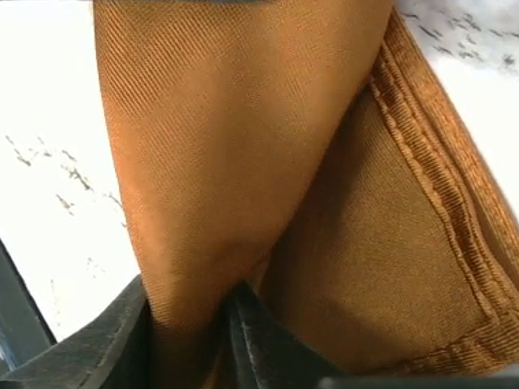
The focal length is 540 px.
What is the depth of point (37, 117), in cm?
23.9
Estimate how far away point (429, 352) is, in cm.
11.0
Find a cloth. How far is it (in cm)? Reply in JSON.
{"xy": [297, 158], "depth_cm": 10.8}
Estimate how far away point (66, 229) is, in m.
0.240
